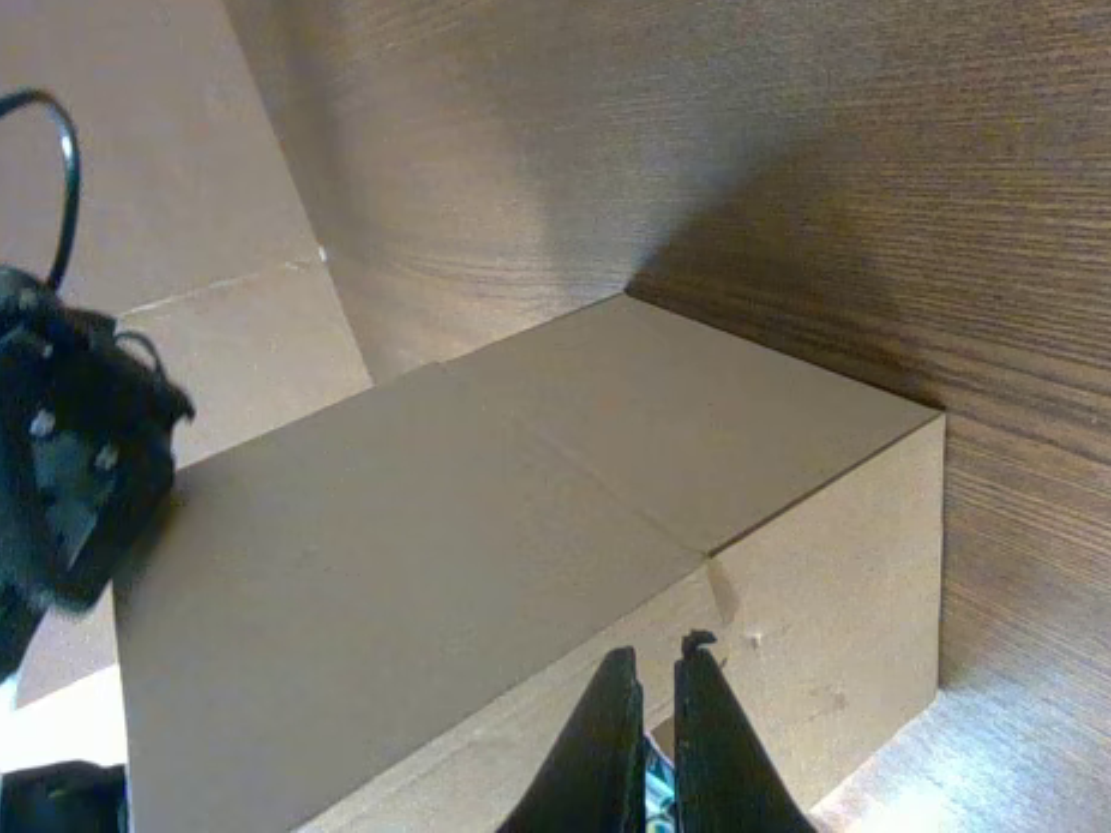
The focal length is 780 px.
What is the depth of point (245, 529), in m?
0.25
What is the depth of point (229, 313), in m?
0.97
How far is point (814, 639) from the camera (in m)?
0.24
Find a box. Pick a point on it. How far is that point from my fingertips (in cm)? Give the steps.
Where the fingertips would meet: at (660, 684), depth ≈ 9.5 cm
Box: at (617, 483), depth ≈ 24.0 cm
Forward = object depth − fingertip depth = 24.0 − 9.5 = 14.5 cm
Right of the fingertips ≈ -1.4 cm
Down from the fingertips ≈ -0.9 cm
Straight-line distance = √(forward² + right² + down²) = √(14.5² + (-1.4)² + (-0.9)²) = 14.6 cm
